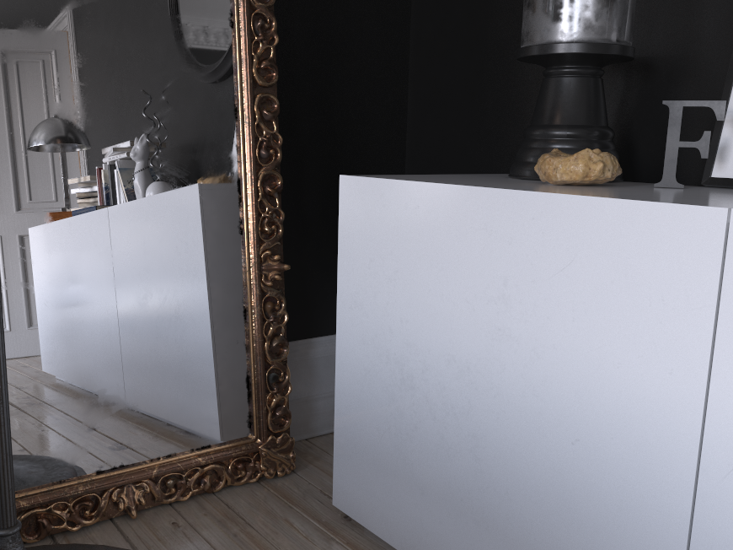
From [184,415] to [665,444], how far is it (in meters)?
1.27

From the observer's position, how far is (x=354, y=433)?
1.80 meters

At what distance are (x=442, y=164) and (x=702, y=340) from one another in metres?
1.43

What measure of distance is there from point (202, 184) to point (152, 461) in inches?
29.1

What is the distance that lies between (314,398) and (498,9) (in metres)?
1.32

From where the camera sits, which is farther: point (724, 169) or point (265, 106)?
point (265, 106)

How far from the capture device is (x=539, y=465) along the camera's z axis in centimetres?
135

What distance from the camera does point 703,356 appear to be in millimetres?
1086

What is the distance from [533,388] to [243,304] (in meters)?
0.98

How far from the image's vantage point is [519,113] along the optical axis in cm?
216

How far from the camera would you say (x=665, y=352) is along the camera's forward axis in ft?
3.72

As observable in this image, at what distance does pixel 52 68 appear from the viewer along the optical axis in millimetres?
1726

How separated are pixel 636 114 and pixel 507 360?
0.84 metres

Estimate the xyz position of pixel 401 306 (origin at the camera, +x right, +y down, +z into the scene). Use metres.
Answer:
(0.08, 0.07, 1.62)

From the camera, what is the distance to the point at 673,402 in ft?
3.70

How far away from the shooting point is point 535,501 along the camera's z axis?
136 cm

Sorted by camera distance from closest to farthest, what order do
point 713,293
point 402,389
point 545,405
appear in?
point 713,293 → point 545,405 → point 402,389

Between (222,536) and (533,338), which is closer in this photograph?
(533,338)

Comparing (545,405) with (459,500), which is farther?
(459,500)

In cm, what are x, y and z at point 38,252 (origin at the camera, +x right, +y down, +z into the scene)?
(-77, -5, 173)

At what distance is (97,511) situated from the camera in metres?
1.84

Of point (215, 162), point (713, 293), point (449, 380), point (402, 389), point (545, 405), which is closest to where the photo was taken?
point (713, 293)

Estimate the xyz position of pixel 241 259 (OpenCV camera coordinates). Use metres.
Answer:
(-0.35, -0.04, 2.06)
